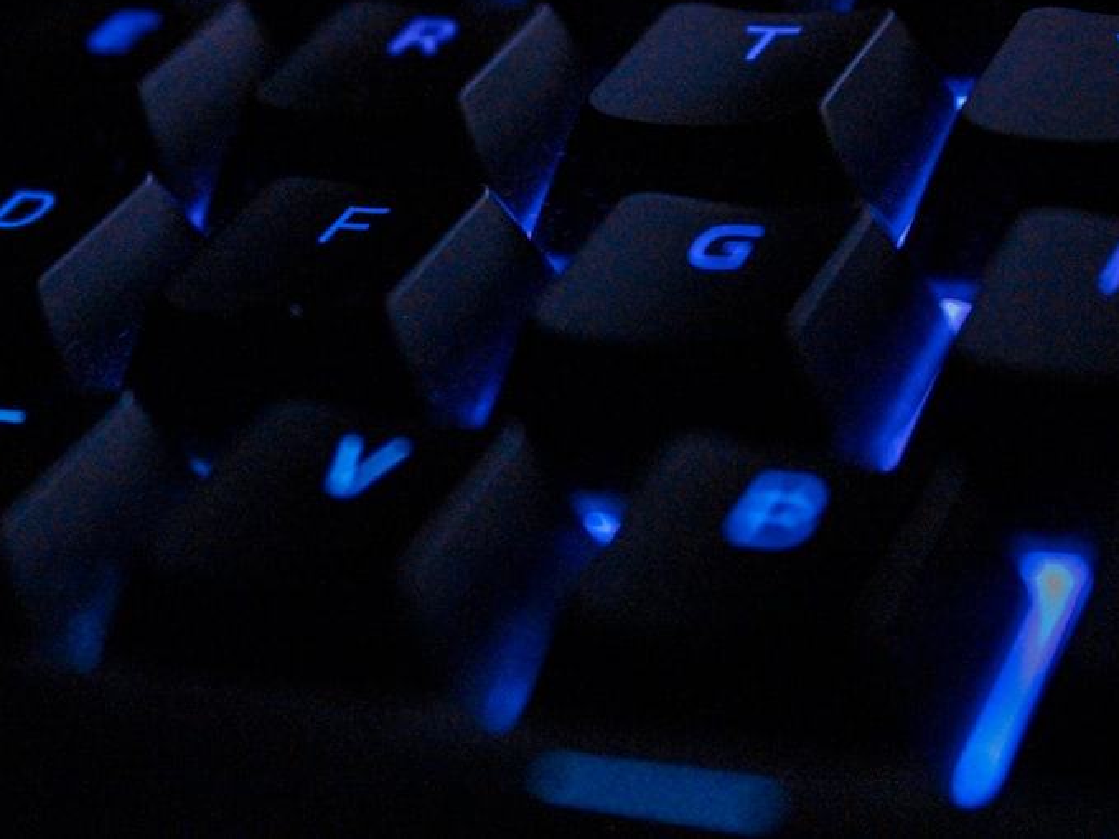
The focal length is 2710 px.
Prompt: Range to the keycap near (730, 330)?
Response: Roughly 0.113 m.

Prompt: which one closer to camera, pixel (103, 147) or pixel (758, 320)?
Response: Pixel (758, 320).

Prompt: Check whether the distance from the camera to pixel (643, 343) is below 0.2 m. True or false?
Response: True.

Prompt: Please tell me the depth of the black keycap near (755, 119) as seen from the camera.
Response: Roughly 0.126 m.

Prompt: Distance of pixel (216, 132) from the lens?
Response: Roughly 0.144 m.

Prompt: Kindly provide the distance between the keycap near (730, 330) and pixel (103, 147).
Response: Roughly 0.042 m.

Prompt: I want to know how far the black keycap near (755, 119) is from pixel (216, 132).
Response: Roughly 0.032 m.

Prompt: How far are pixel (643, 343) and pixel (758, 320) from each other?
Response: Roughly 0.005 m.

